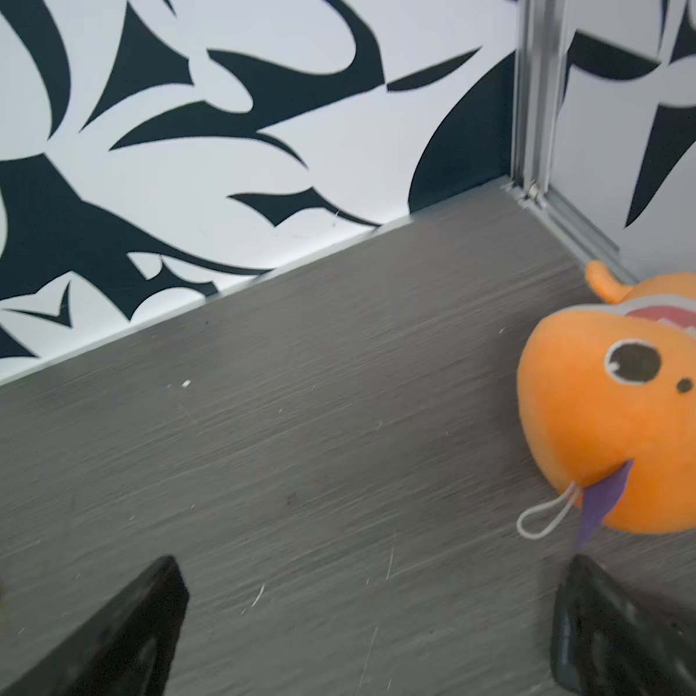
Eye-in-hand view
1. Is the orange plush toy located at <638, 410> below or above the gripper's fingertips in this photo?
above
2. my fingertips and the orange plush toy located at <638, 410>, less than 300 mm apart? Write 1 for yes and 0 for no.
1
